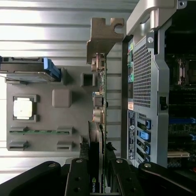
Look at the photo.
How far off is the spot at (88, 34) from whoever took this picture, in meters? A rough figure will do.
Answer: 0.40m from the camera.
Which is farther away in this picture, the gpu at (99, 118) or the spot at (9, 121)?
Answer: I think the spot at (9, 121).
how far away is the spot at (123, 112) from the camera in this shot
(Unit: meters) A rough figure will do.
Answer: 0.39m or so.
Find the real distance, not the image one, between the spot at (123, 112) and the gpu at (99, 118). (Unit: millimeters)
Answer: Estimated: 243mm.
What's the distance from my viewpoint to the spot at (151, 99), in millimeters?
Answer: That's 259mm.
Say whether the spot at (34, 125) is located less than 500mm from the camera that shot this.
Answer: Yes.
